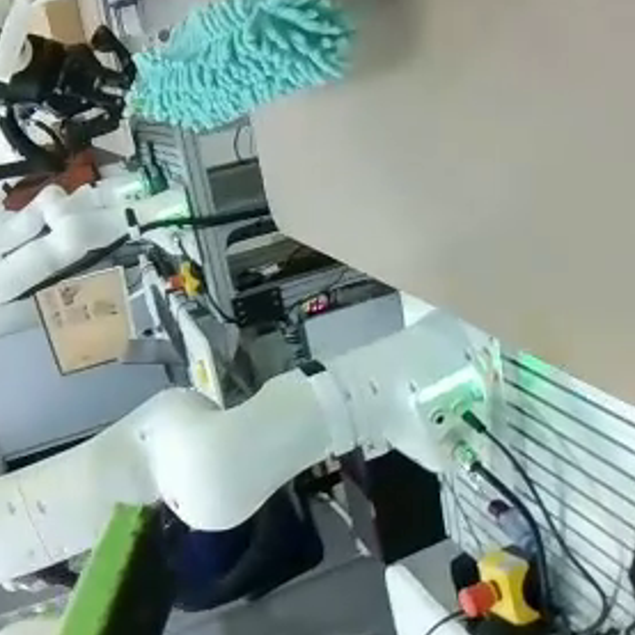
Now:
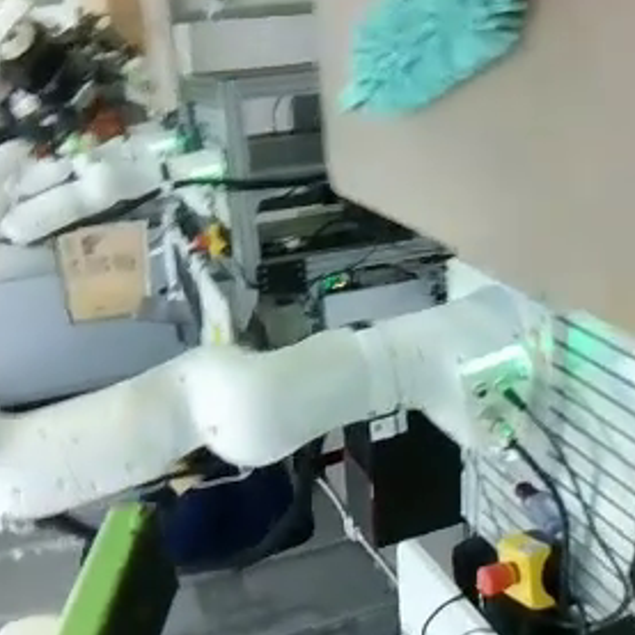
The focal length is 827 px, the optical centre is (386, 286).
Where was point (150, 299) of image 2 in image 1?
[136, 341]
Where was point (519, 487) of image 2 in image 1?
[492, 504]
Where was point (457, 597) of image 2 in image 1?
[445, 619]
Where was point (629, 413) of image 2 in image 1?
[584, 427]
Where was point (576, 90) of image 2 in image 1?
[469, 121]
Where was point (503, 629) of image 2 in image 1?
out of view
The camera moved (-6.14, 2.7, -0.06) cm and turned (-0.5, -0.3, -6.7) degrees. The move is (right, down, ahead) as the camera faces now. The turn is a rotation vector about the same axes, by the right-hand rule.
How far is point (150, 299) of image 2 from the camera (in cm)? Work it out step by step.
In image 1: (136, 341)
Lens distortion: too large to triangulate
Estimated depth ≈ 341.4 cm
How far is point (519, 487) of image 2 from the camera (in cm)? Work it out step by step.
In image 1: (492, 504)
Lens distortion: too large to triangulate
Estimated depth ≈ 103.0 cm
